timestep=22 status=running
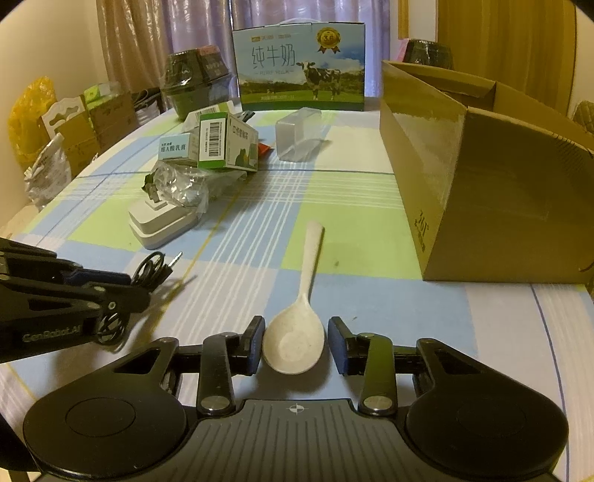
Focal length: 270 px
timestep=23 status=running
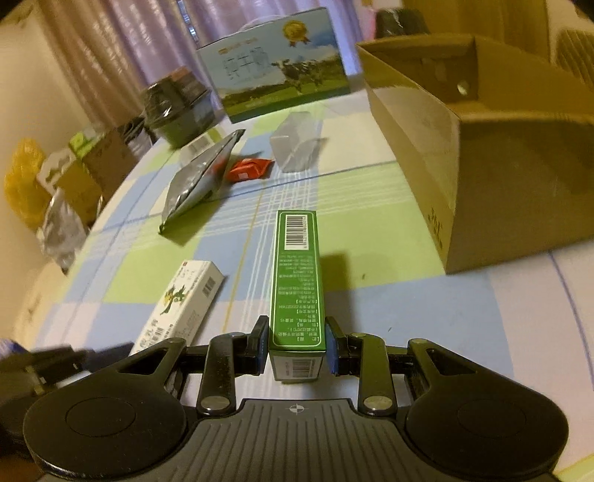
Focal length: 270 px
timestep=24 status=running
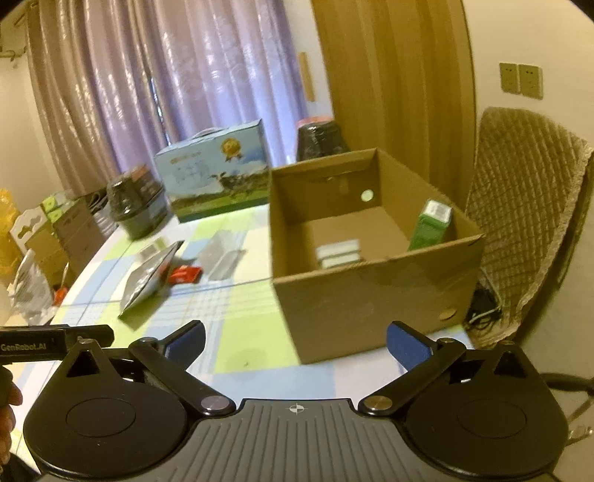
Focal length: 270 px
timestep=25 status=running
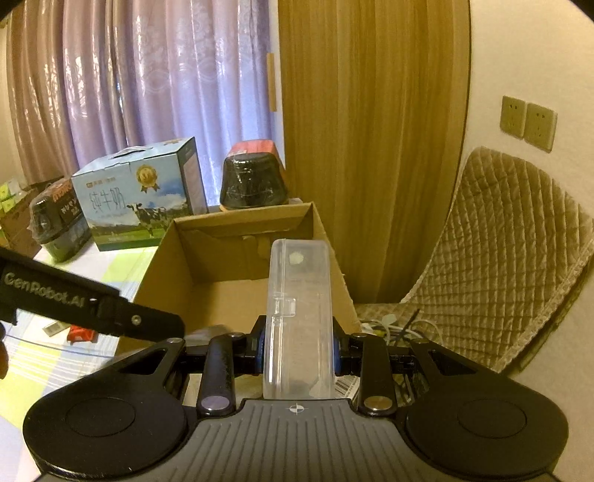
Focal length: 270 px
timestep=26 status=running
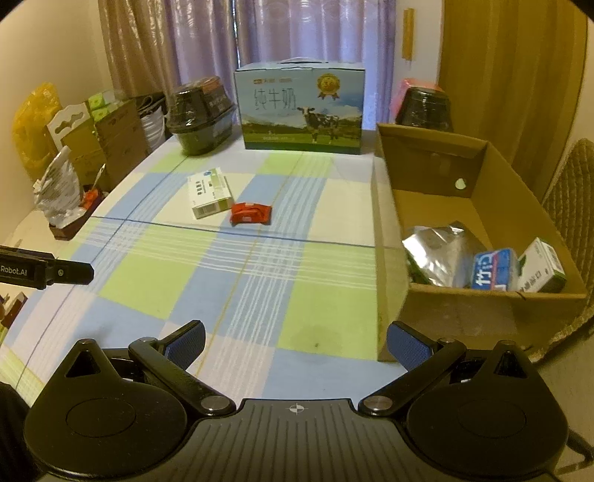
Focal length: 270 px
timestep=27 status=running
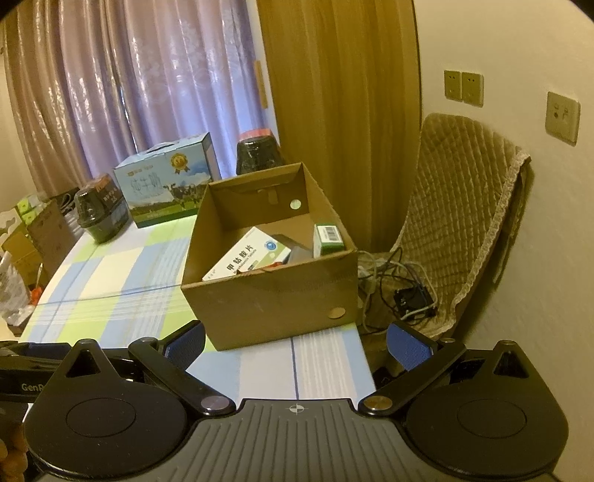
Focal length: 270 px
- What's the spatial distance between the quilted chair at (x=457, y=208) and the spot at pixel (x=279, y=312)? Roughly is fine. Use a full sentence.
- A string stretched from the quilted chair at (x=457, y=208) to the spot at pixel (x=279, y=312) would measure 58 centimetres.
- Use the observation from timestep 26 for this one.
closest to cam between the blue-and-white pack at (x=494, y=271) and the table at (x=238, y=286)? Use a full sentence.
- Measured from the camera, the closer of the blue-and-white pack at (x=494, y=271) and the table at (x=238, y=286) is the blue-and-white pack.
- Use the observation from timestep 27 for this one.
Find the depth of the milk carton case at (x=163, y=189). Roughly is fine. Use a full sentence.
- The camera is separated from the milk carton case at (x=163, y=189) by 68 centimetres.
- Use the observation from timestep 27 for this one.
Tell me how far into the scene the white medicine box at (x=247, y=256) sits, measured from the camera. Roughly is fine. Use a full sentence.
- The white medicine box at (x=247, y=256) is at a depth of 39 centimetres.
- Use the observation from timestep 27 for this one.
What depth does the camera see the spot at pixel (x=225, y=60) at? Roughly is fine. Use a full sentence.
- The spot at pixel (x=225, y=60) has a depth from the camera of 121 centimetres.
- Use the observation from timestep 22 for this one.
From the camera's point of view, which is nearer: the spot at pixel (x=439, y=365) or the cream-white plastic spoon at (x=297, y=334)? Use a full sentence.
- Of the two, the spot at pixel (x=439, y=365) and the cream-white plastic spoon at (x=297, y=334), the one nearest the camera is the spot at pixel (x=439, y=365).
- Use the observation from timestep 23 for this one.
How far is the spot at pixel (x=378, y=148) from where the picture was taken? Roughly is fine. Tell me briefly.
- The spot at pixel (x=378, y=148) sits 34 centimetres from the camera.
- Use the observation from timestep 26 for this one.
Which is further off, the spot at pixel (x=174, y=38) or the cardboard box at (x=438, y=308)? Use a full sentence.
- Between the spot at pixel (x=174, y=38) and the cardboard box at (x=438, y=308), the object deeper in the scene is the spot at pixel (x=174, y=38).
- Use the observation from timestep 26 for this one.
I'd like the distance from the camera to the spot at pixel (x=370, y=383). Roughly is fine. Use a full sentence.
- The spot at pixel (x=370, y=383) lies at roughly 26 centimetres from the camera.
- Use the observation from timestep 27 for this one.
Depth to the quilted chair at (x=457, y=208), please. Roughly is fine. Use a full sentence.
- The image puts the quilted chair at (x=457, y=208) at a depth of 65 centimetres.
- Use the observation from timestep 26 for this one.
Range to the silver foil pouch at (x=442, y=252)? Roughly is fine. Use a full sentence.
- The estimated depth of the silver foil pouch at (x=442, y=252) from the camera is 28 centimetres.
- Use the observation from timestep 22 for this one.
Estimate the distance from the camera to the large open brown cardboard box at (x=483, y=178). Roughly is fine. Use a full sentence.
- The range from the camera to the large open brown cardboard box at (x=483, y=178) is 13 centimetres.
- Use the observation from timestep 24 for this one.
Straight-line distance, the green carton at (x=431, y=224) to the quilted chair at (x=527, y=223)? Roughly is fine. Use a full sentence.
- The real-world distance between the green carton at (x=431, y=224) and the quilted chair at (x=527, y=223) is approximately 52 centimetres.
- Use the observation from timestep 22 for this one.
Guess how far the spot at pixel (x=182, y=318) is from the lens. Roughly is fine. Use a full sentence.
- The spot at pixel (x=182, y=318) is at a depth of 18 centimetres.
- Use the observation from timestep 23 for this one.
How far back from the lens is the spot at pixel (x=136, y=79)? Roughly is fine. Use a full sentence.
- Seen from the camera, the spot at pixel (x=136, y=79) lies at a depth of 117 centimetres.
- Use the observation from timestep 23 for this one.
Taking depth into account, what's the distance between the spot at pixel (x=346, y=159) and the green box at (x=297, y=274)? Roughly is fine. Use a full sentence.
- Between the spot at pixel (x=346, y=159) and the green box at (x=297, y=274), the distance is 25 centimetres.
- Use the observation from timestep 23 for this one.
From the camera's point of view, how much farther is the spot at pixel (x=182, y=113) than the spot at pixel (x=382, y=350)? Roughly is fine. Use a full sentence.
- From the viewpoint, the spot at pixel (x=182, y=113) is farther than the spot at pixel (x=382, y=350) by approximately 43 centimetres.
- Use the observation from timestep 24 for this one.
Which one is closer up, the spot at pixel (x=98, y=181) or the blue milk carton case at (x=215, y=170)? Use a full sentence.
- Comparing the spot at pixel (x=98, y=181) and the blue milk carton case at (x=215, y=170), the smaller distance from the camera belongs to the blue milk carton case at (x=215, y=170).
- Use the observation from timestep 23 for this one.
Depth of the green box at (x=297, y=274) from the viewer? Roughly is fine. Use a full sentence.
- By my estimate, the green box at (x=297, y=274) is 15 centimetres from the camera.
